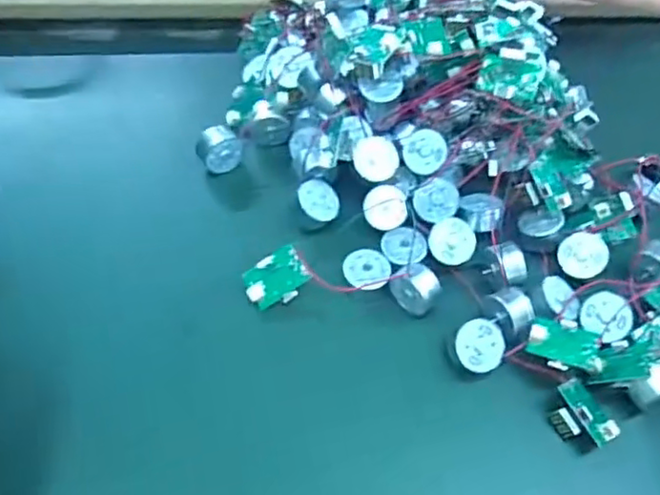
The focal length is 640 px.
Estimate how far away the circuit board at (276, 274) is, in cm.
31.3
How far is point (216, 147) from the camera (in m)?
0.349
